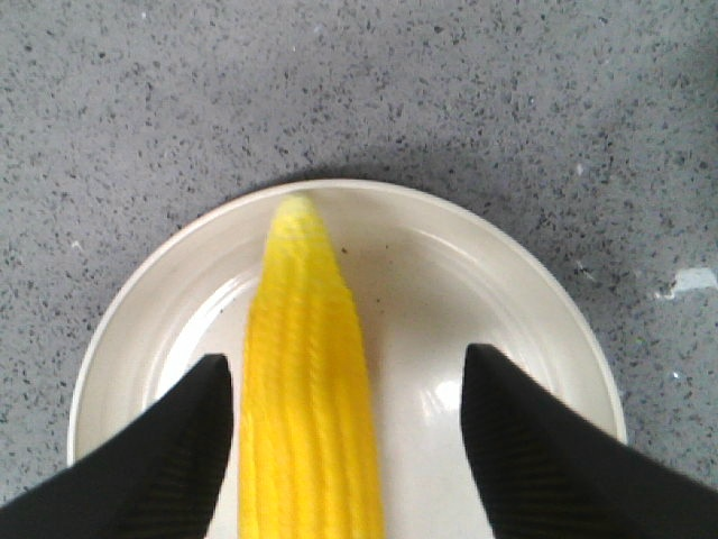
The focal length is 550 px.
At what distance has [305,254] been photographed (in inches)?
7.52

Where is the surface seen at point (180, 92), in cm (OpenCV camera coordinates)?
(-7.0, -6.5, 23.5)

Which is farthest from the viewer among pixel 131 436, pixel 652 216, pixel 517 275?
pixel 652 216

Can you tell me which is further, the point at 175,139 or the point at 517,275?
the point at 175,139

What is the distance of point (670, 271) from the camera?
0.718ft

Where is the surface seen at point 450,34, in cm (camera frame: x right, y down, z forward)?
(4.2, -8.6, 22.4)

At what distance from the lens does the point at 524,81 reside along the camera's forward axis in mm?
223

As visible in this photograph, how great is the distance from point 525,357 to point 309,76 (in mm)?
139

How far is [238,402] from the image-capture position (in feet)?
0.70

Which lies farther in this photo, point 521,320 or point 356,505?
point 521,320

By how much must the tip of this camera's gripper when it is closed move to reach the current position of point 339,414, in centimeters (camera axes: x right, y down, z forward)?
(-0.3, 2.4, 5.7)

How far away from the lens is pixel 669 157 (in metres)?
0.22

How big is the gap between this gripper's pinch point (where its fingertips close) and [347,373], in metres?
0.06

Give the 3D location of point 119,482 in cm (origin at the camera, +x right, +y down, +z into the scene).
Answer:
(-2.8, 2.9, 7.0)

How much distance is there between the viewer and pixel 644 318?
0.22m

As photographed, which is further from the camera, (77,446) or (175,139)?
(175,139)

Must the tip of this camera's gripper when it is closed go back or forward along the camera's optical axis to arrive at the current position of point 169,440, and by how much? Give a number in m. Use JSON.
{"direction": "back", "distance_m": 0.039}

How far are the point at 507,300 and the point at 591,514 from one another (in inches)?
5.48

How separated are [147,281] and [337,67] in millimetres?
112

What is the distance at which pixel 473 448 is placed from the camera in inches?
4.55

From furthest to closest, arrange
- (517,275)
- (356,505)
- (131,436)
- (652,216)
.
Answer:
(652,216) → (517,275) → (356,505) → (131,436)

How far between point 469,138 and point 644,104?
70 mm

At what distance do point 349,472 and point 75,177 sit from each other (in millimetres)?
165

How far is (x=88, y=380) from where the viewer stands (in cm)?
20.9

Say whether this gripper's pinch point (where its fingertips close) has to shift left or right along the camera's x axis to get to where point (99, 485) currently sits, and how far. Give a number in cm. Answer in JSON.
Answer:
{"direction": "left", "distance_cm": 3.1}

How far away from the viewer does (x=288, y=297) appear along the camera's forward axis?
0.603 ft

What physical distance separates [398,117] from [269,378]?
11.7 cm
